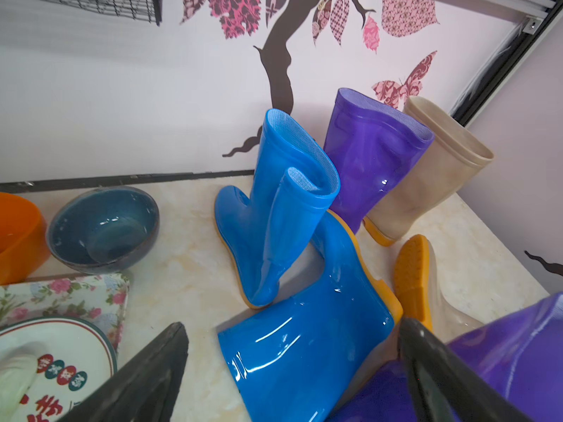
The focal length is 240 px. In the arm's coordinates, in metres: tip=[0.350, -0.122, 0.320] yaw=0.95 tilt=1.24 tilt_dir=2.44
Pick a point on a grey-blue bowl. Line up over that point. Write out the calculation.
Grey-blue bowl: pixel (103, 230)
Where the gripper would land: (241, 410)
Error right in the image ≈ -0.259 m
Error up in the image ≈ 0.212 m
Image right, in the arm's axes = (cos(yaw), sin(yaw)) = (cos(0.95), sin(0.95)) = (0.582, 0.813)
Image up, in the arm's axes = (-sin(yaw), cos(yaw)) = (-0.813, 0.582)
Move = error right * image right + error up * image up = -0.259 * (0.582, 0.813) + 0.212 * (-0.813, 0.582) = (-0.323, -0.087) m
Goal = tip + move = (0.350, -0.122) + (-0.323, -0.087) = (0.027, -0.209) m
Length of the move = sqrt((-0.323)^2 + (-0.087)^2) = 0.335 m
Lined up before moving (within 0.02 m)? 0.335 >= 0.02, so no
